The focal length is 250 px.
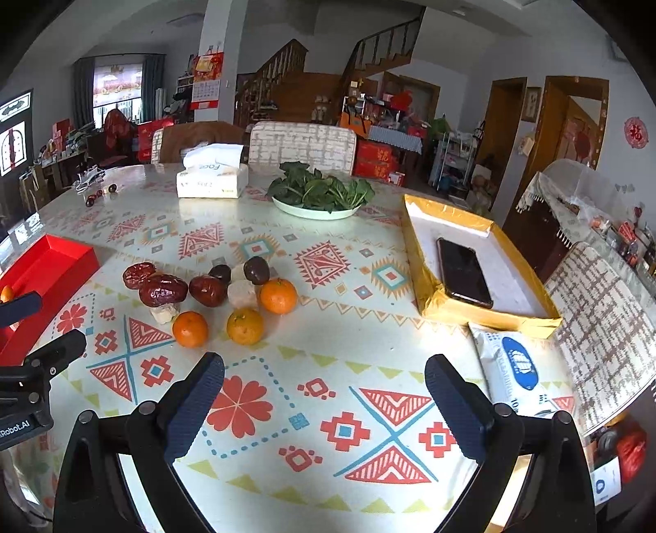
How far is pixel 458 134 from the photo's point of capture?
9.459 ft

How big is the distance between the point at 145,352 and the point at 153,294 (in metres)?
0.057

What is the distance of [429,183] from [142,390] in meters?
4.162

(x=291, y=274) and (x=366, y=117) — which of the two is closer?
(x=291, y=274)

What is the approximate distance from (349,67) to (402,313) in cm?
394.2

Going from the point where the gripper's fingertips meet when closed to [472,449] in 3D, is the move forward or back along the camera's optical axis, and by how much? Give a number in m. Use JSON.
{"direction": "back", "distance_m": 0.073}

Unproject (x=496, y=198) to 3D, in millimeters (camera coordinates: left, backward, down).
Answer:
(-2123, -2441, -1039)

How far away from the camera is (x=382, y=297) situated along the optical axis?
0.287 meters

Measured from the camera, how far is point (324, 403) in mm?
182

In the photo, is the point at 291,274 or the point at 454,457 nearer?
the point at 454,457

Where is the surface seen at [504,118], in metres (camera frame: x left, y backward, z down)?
(-2.464, -2.201, -2.242)

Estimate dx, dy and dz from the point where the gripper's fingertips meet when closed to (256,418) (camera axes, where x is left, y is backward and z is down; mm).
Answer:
(52, -36, 65)

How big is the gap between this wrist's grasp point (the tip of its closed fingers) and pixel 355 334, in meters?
0.116

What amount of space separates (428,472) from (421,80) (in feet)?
17.012

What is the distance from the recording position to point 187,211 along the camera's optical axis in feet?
1.340

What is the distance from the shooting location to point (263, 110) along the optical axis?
3.031 metres

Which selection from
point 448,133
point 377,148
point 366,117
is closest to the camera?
point 377,148

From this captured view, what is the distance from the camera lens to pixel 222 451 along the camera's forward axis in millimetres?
139

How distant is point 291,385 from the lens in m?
0.192

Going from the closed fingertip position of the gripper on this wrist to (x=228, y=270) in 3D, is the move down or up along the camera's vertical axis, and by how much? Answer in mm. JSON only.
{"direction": "up", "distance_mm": 50}

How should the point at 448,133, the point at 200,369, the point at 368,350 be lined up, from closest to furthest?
1. the point at 200,369
2. the point at 368,350
3. the point at 448,133

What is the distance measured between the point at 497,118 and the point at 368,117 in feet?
6.624

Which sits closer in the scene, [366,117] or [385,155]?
[385,155]

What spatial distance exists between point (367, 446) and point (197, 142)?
111.0 cm

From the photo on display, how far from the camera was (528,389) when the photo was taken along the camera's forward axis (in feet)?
0.536

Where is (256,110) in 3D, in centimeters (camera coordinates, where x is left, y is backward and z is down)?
(100.1, -300.4, -256.4)

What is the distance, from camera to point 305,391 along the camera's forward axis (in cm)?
18.9
